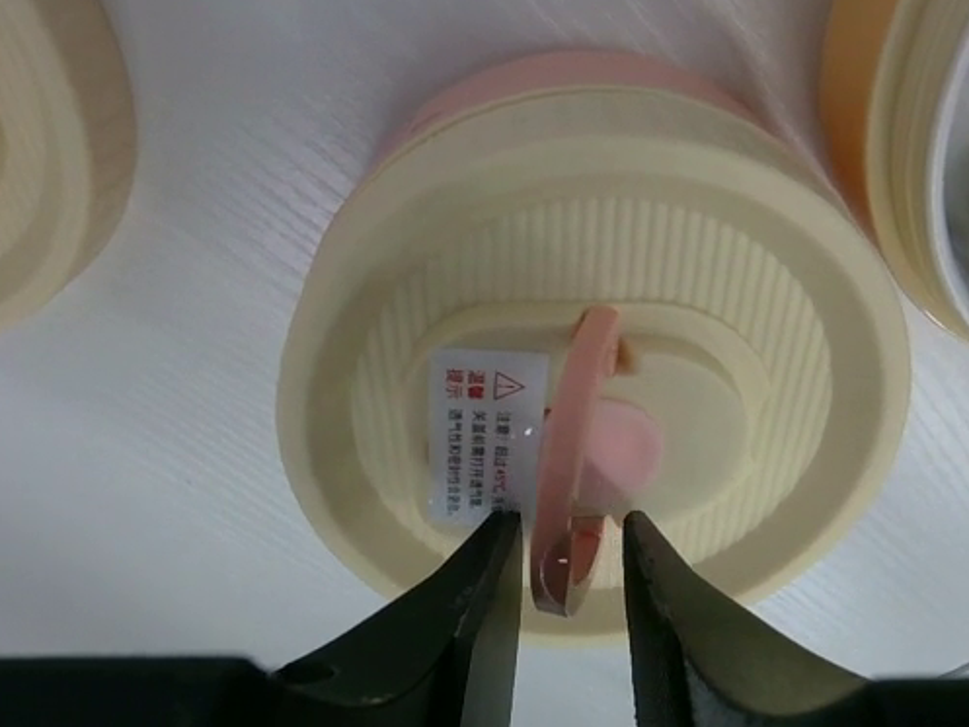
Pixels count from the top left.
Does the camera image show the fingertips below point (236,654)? no
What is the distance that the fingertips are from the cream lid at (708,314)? 0.05 m
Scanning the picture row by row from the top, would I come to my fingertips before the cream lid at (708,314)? no
